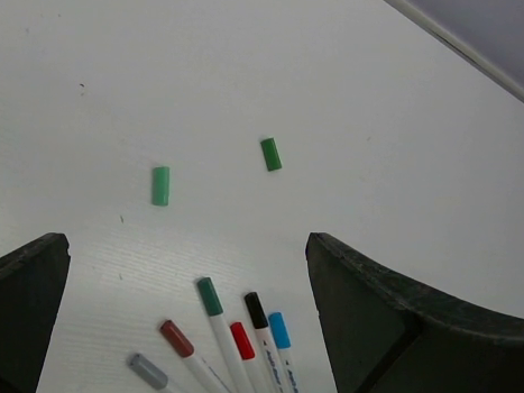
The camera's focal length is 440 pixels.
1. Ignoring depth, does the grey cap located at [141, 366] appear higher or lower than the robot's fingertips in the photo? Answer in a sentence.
In the photo, the grey cap located at [141, 366] appears lower than the robot's fingertips.
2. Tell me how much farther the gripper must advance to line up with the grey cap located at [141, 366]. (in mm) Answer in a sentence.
In the gripper's forward direction, the gap from the tips to the grey cap located at [141, 366] measures 22 mm.
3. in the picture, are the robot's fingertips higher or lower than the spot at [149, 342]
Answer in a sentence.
In the picture, the robot's fingertips appear higher than the spot at [149, 342].
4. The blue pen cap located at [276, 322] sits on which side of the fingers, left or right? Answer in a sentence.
The lateral correction needed for the blue pen cap located at [276, 322] is to the right.
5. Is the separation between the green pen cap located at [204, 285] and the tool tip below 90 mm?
No
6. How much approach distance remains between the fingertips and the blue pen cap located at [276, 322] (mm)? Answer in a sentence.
Depth-wise, along the approach, the blue pen cap located at [276, 322] lies in front of the fingers by 75 mm.
